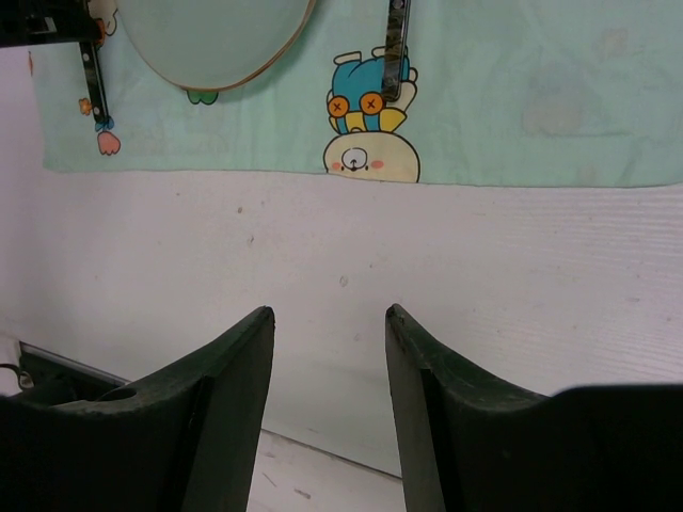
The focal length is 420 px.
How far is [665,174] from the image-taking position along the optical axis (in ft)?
0.74

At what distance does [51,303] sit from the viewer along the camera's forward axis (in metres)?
0.51

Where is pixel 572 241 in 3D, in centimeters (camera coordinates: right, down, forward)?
(13.8, -1.1, 25.2)

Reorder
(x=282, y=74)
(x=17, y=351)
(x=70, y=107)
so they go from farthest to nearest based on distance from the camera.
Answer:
(x=17, y=351), (x=70, y=107), (x=282, y=74)

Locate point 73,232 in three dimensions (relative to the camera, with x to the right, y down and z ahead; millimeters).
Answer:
(-297, -30, 459)

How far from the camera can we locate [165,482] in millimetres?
63

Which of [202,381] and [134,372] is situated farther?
[134,372]

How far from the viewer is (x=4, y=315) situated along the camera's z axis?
561 mm

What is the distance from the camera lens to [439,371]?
8.6 centimetres

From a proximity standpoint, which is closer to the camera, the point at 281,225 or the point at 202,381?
the point at 202,381

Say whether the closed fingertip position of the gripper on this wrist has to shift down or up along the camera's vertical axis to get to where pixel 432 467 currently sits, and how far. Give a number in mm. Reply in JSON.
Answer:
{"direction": "down", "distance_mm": 17}

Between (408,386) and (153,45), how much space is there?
0.37 m

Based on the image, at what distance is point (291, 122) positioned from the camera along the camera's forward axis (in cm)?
31.5

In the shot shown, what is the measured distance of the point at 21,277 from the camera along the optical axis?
52.4cm

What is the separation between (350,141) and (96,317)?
367 millimetres

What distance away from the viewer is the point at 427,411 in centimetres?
7.7

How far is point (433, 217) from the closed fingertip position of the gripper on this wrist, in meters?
0.16

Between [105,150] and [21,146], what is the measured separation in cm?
13.9

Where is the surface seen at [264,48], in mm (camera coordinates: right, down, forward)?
(-58, -154, 306)

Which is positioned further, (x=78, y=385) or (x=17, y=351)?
(x=17, y=351)

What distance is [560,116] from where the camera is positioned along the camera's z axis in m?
0.24

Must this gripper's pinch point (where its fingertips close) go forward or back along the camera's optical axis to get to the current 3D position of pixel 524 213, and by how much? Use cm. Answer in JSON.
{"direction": "forward", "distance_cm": 11.1}

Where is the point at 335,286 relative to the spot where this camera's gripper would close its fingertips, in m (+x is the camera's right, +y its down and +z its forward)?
(-0.001, 0.002, 0.181)

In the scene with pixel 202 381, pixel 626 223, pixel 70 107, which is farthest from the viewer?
pixel 70 107

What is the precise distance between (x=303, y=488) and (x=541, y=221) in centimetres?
31.5

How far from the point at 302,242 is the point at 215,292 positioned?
11.0 centimetres

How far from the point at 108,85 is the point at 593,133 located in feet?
1.31
